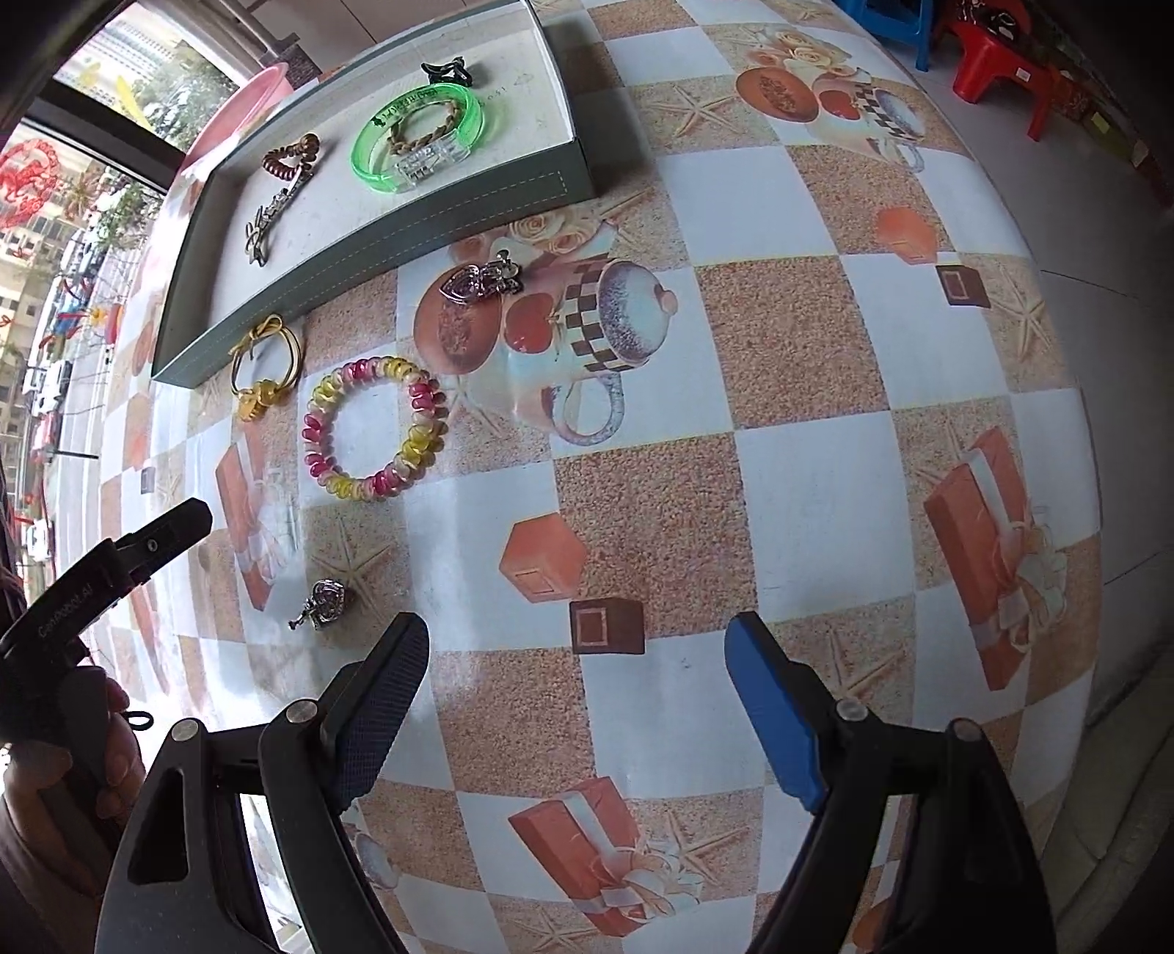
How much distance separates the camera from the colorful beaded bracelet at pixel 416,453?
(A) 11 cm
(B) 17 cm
(B) 17 cm
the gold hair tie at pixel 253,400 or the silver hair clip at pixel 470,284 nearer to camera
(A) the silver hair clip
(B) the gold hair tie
(A) the silver hair clip
